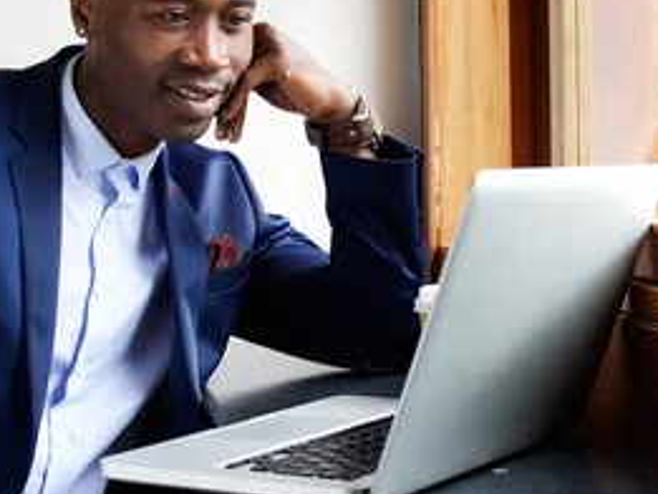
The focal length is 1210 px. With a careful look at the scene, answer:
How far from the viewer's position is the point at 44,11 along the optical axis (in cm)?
226

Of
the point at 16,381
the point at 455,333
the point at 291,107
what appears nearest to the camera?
the point at 455,333

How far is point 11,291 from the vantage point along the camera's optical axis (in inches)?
50.8

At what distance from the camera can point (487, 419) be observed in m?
1.01

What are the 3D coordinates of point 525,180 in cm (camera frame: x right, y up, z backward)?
(14, 5, -88)

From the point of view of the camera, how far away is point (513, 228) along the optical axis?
2.89 ft

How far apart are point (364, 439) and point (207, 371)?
480 mm

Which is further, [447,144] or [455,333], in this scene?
[447,144]

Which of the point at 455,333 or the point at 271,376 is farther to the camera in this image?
the point at 271,376

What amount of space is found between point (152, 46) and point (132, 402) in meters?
0.42

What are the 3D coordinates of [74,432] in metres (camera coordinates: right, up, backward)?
(-0.30, -0.22, -1.41)

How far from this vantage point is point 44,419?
1384 millimetres

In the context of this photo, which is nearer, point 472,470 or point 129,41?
point 472,470

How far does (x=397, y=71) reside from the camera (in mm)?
2286

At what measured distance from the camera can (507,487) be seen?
3.26 ft

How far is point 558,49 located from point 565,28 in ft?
0.13

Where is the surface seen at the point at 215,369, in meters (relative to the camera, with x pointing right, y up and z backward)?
(-0.15, -0.17, -1.65)

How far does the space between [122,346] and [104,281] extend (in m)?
0.08

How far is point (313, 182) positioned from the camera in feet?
7.63

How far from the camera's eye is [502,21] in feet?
7.15

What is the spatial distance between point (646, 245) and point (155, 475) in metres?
0.51

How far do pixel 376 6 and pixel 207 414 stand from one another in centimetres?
110

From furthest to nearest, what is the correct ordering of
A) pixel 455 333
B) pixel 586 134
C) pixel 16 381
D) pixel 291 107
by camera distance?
pixel 586 134, pixel 291 107, pixel 16 381, pixel 455 333
